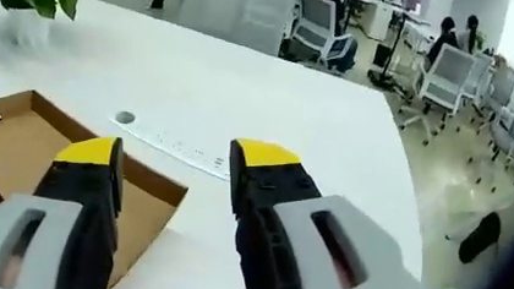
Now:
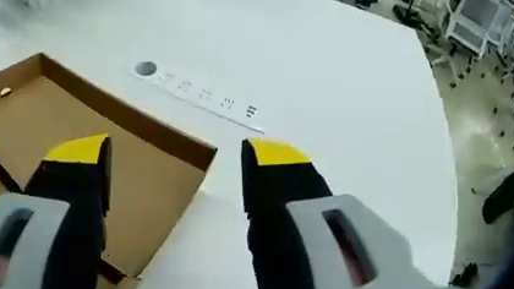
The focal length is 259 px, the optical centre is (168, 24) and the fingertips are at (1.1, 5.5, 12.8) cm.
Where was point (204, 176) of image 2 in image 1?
[174, 211]
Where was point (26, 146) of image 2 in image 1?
[14, 168]
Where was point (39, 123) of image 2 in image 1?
[27, 150]
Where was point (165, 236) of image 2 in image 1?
[134, 262]
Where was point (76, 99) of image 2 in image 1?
[62, 135]
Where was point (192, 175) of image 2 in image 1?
[164, 209]
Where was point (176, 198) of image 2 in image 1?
[151, 226]
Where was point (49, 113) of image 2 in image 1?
[37, 143]
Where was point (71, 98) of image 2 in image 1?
[57, 134]
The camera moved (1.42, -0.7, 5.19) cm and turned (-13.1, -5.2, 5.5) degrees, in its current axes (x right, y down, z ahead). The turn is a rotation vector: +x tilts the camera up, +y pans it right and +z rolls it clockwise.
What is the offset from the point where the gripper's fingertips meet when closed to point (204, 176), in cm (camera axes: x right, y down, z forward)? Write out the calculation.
Same point in image 1: (174, 211)
Lens distortion: too large to triangulate
Depth ≈ 25.2 cm
Right of the camera ≈ 4.1 cm
Down from the camera ≈ 17.1 cm
From the fingertips = (right, down, depth) - fingertips = (4.1, 17.1, 25.2) - (1.1, 5.5, 12.8) = (3.0, 11.6, 12.4) cm
Between the fingers? no
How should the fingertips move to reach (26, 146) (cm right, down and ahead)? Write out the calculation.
Same point in image 1: (14, 168)
Lens distortion: too large to triangulate
Depth ≈ 25.0 cm
Right of the camera ≈ -17.0 cm
Down from the camera ≈ 14.7 cm
From the fingertips = (right, down, depth) - fingertips = (-17.0, 14.7, 25.0) - (1.1, 5.5, 12.8) = (-18.1, 9.2, 12.2) cm
Between the fingers? no
